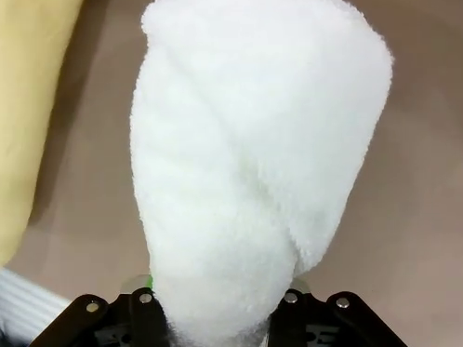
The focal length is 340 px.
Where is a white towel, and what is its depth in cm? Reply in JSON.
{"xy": [252, 149], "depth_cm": 8.4}
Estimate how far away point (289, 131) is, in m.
0.083
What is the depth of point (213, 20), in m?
0.080
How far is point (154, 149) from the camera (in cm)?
9.2
